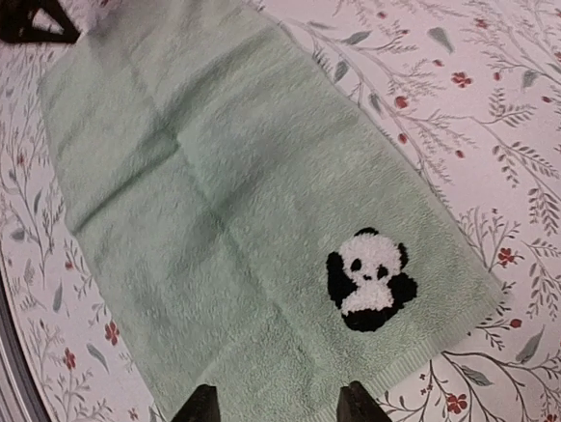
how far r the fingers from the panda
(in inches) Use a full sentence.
The panda is located 5.0in from the end effector's fingertips.

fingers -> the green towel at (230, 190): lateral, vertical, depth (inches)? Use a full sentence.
The three-part move needed to put the fingertips on the green towel is 1.3in left, 0.5in up and 6.5in forward.

